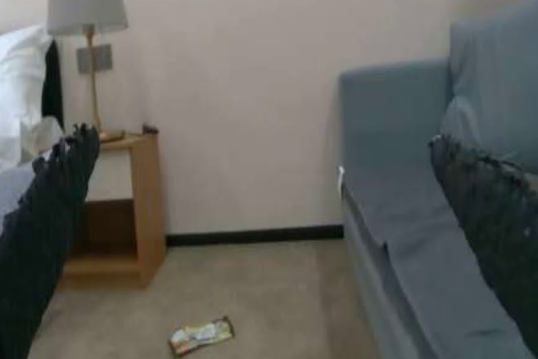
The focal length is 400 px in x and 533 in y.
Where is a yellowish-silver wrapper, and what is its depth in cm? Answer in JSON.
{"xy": [202, 337], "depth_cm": 119.7}
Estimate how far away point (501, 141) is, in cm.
117.3
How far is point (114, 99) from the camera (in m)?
1.909
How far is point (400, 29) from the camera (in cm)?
169.0
